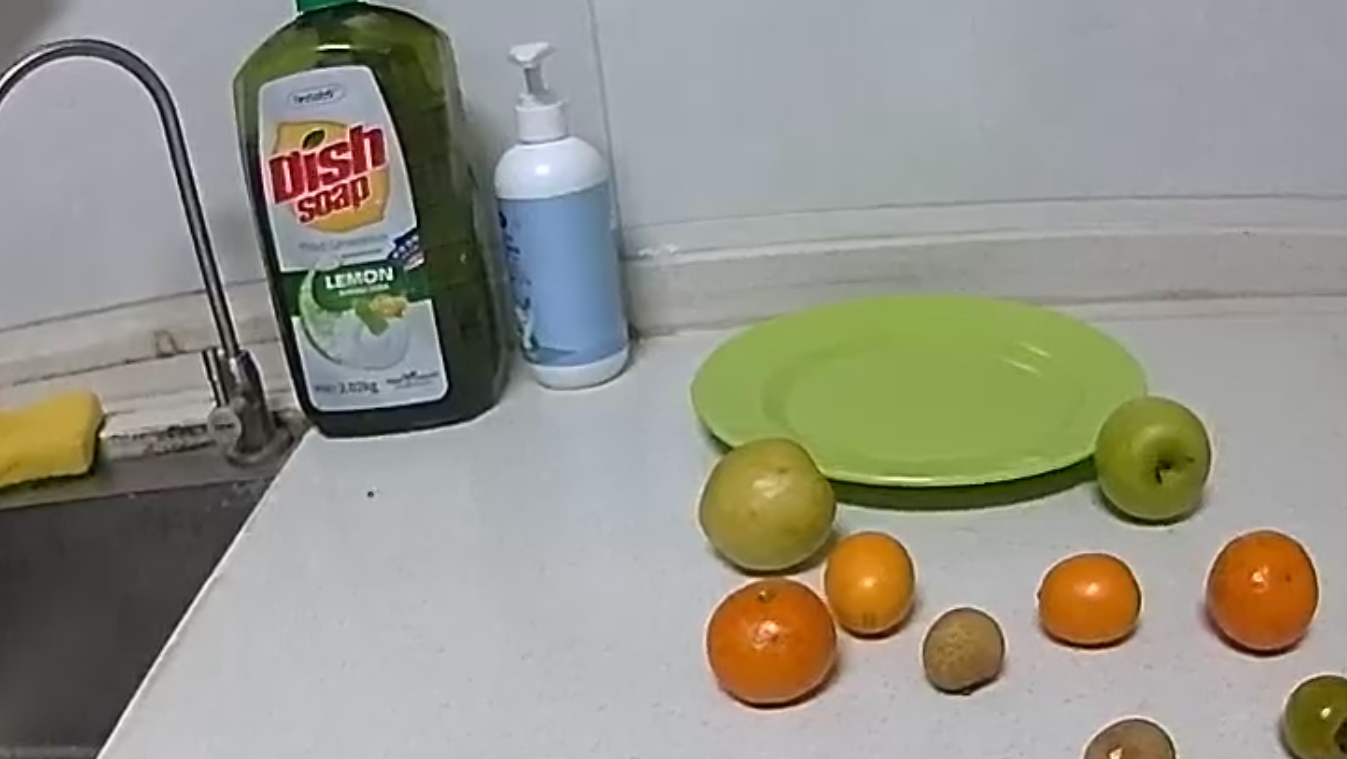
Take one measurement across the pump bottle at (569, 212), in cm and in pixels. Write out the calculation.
True size ≈ 6.2 cm
Opposite edges: (499, 223), (615, 206)
Apparent size = √((615 − 499)² + (223 − 206)²) = 117 px
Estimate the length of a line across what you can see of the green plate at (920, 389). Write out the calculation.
True size ≈ 22.2 cm
Opposite edges: (690, 400), (1147, 388)
Apparent size = √((1147 − 690)² + (400 − 388)²) = 457 px
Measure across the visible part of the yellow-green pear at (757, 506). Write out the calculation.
True size ≈ 5.2 cm
Opposite edges: (697, 506), (836, 506)
Apparent size = 836 − 697 = 139 px
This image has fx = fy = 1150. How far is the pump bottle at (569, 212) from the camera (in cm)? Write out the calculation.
Distance = focal length × true size / apparent size = 1150 × 6.2 / 117 = 60.9 cm
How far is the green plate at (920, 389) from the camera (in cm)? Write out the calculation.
Distance = focal length × true size / apparent size = 1150 × 22.2 / 457 = 55.9 cm
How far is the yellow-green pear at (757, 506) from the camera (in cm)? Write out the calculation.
Distance = focal length × true size / apparent size = 1150 × 5.2 / 139 = 43.0 cm
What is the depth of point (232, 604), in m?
0.473
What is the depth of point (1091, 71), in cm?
60.1
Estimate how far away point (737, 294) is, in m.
0.673
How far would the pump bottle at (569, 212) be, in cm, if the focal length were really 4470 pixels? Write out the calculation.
Distance = focal length × true size / apparent size = 4470 × 6.2 / 117 = 236.9 cm
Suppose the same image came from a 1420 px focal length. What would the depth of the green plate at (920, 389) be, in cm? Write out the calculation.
Distance = focal length × true size / apparent size = 1420 × 22.2 / 457 = 69.0 cm
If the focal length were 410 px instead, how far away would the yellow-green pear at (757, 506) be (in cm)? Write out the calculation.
Distance = focal length × true size / apparent size = 410 × 5.2 / 139 = 15.3 cm
